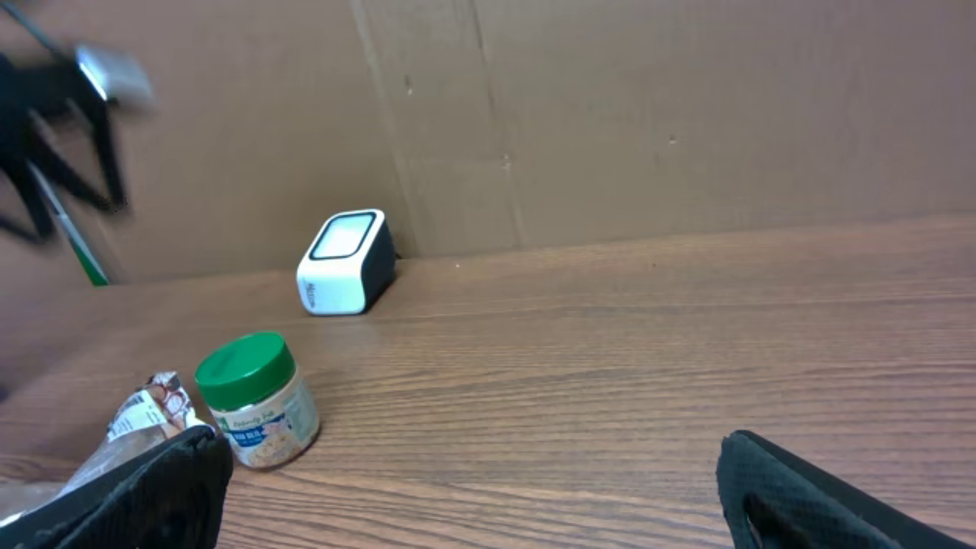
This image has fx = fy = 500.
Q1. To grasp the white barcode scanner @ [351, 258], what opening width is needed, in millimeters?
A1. 112 mm.

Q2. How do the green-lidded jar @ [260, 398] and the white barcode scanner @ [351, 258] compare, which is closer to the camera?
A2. The green-lidded jar.

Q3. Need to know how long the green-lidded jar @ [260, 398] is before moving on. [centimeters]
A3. 10.0 cm.

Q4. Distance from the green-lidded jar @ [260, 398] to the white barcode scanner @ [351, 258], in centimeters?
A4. 24.3 cm.

